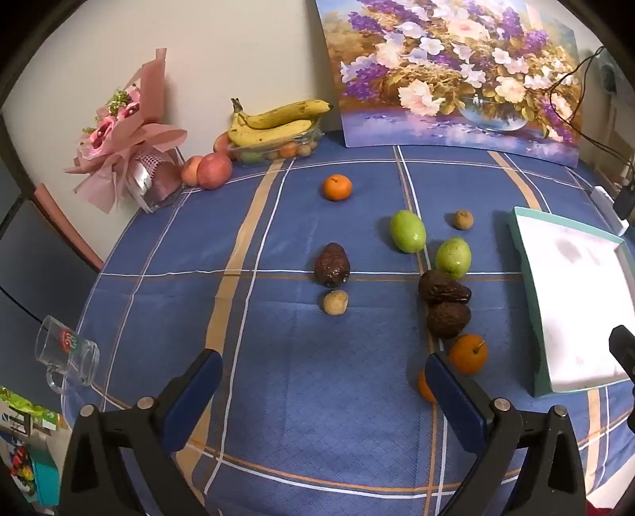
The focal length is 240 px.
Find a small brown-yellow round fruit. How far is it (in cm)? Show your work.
Location: (336, 301)
Endpoints: (335, 290), (335, 315)
Apparent span = 315 - 290 = 25 px
True span: about 2.4 cm
Depth = focal length * true span / apparent span = 240 * 2.4 / 25 = 23.0 cm
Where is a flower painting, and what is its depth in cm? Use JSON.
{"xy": [402, 79], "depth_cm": 30.3}
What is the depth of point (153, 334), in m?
0.268
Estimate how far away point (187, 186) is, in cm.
48.0
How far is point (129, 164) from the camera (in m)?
0.315
